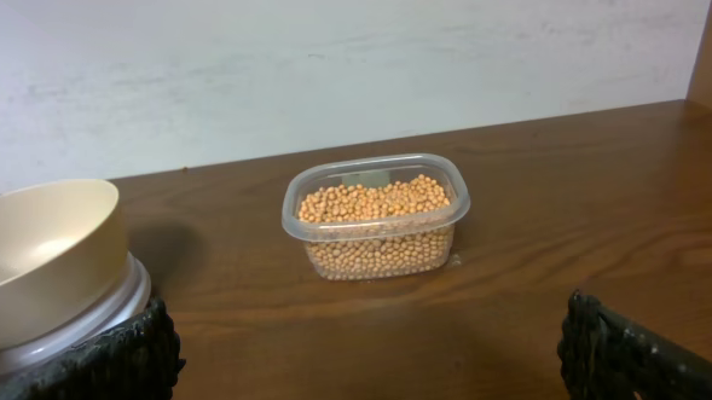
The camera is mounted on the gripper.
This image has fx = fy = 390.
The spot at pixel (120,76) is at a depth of 536mm.
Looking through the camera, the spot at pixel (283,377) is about 279mm away.
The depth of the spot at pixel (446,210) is 314mm.
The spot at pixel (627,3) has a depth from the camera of 545mm.
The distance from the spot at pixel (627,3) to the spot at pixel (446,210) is 485mm.
